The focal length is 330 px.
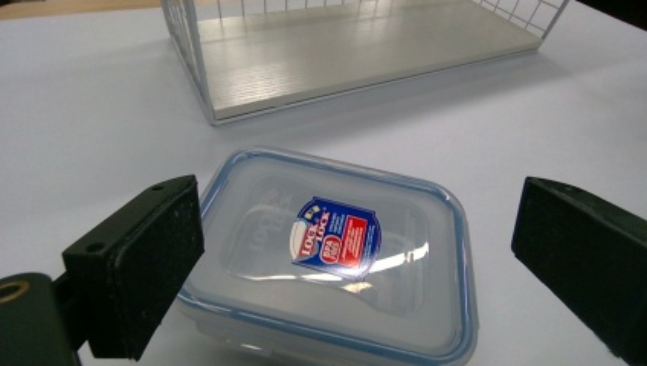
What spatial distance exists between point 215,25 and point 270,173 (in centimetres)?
22.9

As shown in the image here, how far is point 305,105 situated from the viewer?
0.983 ft

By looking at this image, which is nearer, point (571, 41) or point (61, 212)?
point (61, 212)

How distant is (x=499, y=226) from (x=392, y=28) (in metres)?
0.295

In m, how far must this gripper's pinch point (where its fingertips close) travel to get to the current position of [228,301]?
0.096

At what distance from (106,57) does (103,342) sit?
1.110 ft

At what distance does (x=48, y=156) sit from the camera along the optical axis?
0.226 m

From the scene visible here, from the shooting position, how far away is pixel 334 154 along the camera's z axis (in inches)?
10.36

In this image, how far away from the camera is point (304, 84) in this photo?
0.998 ft

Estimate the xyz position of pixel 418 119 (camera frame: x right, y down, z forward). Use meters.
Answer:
(0.091, -0.059, 0.311)

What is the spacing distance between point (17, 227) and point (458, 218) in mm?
271

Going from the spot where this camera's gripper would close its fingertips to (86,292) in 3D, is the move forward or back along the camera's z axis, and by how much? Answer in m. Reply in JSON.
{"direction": "back", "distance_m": 0.052}

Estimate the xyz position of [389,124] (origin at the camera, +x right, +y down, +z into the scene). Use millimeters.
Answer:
(62, -53, 300)

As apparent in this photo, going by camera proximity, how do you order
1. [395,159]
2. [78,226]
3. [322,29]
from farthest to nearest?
1. [322,29]
2. [395,159]
3. [78,226]

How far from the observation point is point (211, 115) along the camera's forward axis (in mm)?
263

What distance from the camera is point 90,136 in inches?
9.57

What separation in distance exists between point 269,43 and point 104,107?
0.563 ft

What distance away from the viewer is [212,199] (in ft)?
0.693

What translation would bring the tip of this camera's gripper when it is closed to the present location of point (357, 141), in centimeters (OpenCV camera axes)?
(2.0, -4.2, 16.6)

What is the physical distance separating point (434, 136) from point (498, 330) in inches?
6.62

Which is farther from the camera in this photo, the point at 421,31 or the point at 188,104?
the point at 421,31

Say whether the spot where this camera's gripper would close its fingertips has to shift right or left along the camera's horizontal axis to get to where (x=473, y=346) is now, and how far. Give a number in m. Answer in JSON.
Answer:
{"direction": "right", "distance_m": 0.068}

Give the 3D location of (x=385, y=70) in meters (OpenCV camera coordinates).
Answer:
(0.065, -0.115, 0.340)

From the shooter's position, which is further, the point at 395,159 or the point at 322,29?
the point at 322,29

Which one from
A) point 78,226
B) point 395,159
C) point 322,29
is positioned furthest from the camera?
point 322,29

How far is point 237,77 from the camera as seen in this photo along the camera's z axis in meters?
0.300

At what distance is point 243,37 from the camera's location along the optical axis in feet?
1.167
